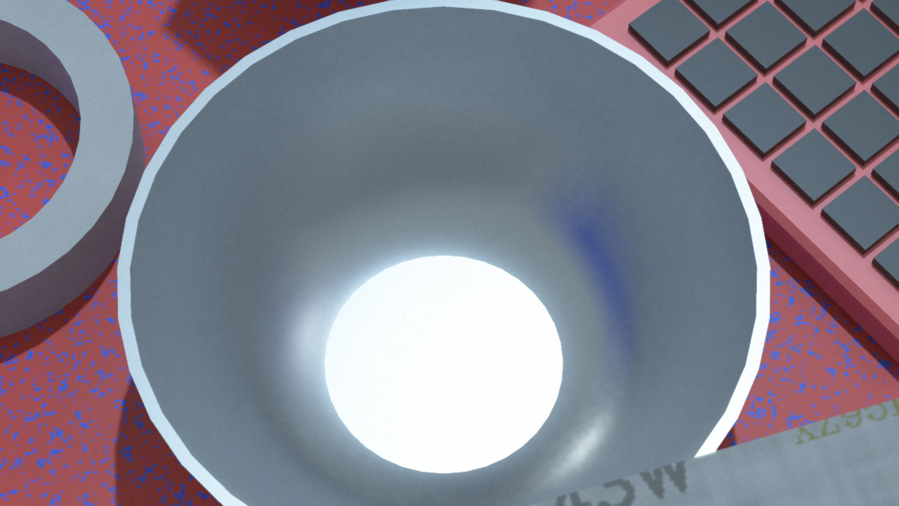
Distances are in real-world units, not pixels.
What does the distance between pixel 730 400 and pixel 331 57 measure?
0.138m

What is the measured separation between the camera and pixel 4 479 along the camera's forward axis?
1.703ft

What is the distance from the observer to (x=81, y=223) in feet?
1.725

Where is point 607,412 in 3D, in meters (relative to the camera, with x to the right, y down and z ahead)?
(0.040, 0.041, 0.518)

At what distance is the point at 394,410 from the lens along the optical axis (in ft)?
1.718

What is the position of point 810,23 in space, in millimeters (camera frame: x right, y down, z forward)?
(100, -64, 564)

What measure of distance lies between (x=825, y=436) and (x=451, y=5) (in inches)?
9.85

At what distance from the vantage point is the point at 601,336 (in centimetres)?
53.1

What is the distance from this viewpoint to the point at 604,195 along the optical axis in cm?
53.3

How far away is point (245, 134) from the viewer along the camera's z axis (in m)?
0.519

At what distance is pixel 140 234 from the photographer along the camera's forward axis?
489mm

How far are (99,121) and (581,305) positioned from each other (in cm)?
13.7

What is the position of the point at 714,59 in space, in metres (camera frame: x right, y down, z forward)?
(0.073, -0.053, 0.558)

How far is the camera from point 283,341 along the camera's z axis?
0.530 metres

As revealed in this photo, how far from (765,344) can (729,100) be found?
69mm

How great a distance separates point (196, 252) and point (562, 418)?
103 mm

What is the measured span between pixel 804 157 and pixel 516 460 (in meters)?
0.114

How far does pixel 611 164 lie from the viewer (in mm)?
529
